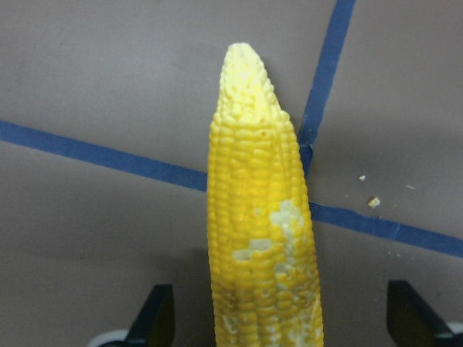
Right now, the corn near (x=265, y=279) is 2.2cm from the gripper tips.
